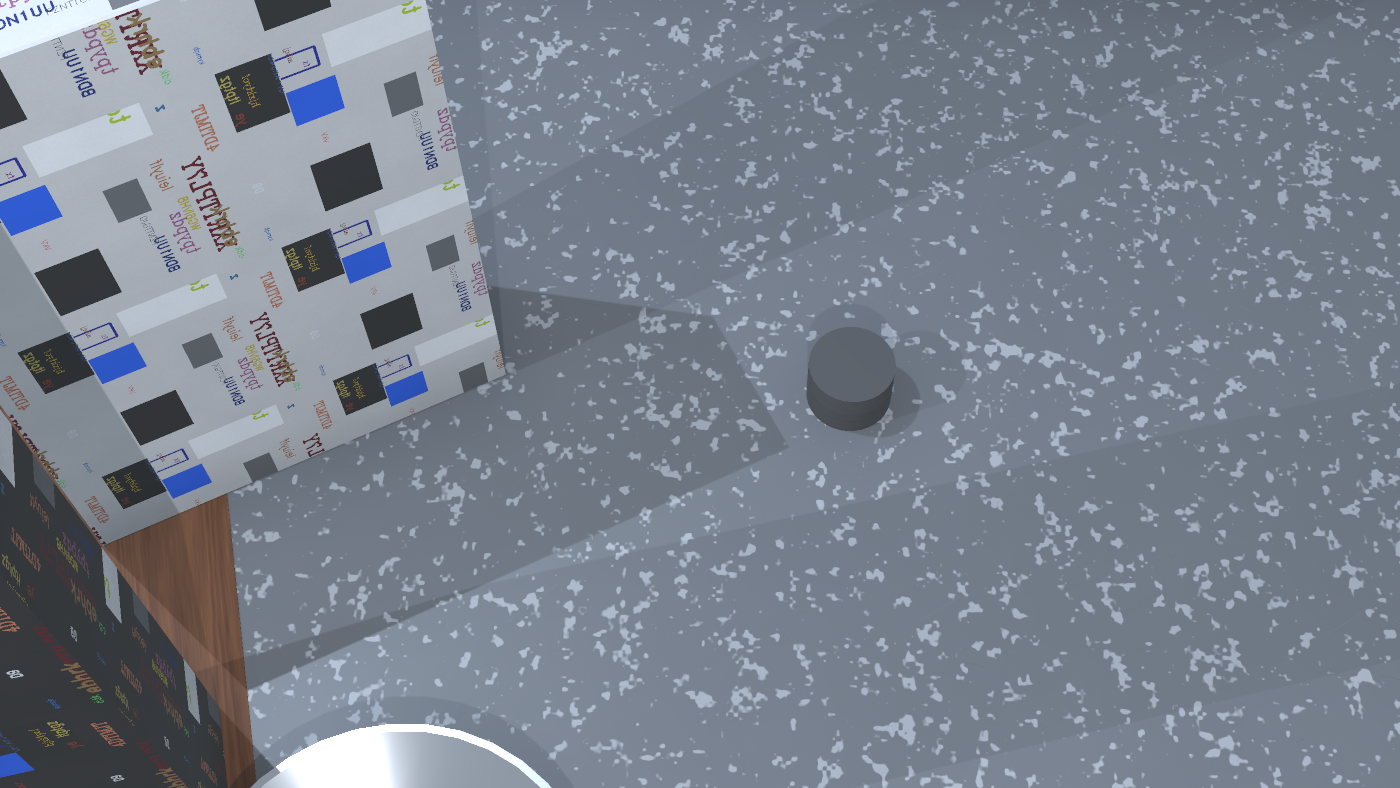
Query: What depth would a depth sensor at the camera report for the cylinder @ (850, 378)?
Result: Roughly 76.0 centimeters.
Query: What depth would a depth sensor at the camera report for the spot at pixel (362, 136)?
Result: Roughly 61.9 centimeters.
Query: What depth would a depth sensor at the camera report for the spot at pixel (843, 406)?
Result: Roughly 75.9 centimeters.
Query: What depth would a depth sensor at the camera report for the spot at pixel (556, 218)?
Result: Roughly 83.3 centimeters.
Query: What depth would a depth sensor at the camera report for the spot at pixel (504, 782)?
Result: Roughly 68.5 centimeters.
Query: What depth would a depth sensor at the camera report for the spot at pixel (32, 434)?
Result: Roughly 67.0 centimeters.
